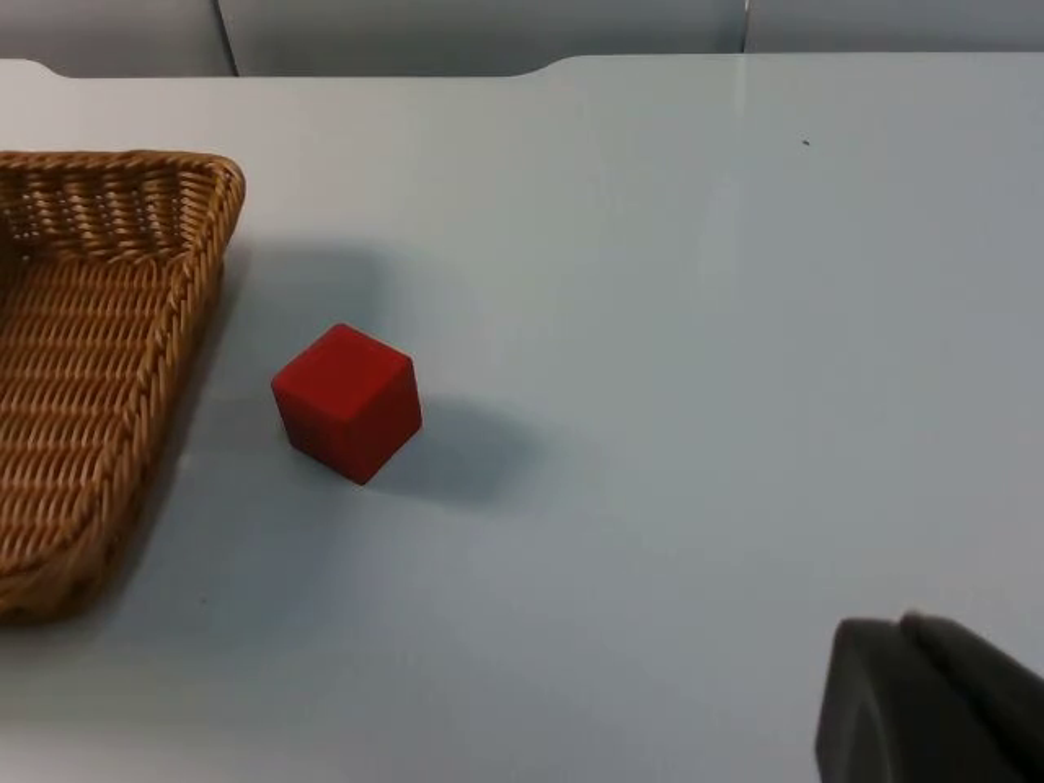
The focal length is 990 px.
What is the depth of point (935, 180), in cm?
64.4
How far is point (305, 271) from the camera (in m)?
0.61
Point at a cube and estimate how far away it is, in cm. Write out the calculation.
Pixel: (346, 403)
Opposite edges: (302, 353), (399, 449)
Apparent span = √((399 − 302)² + (449 − 353)²) = 136 px
Actual span ≈ 6.8 cm
Distance from the camera = focal length × actual span ÷ apparent span = 990 × 6.8 ÷ 136 = 49.5 cm
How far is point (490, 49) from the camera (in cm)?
80.3
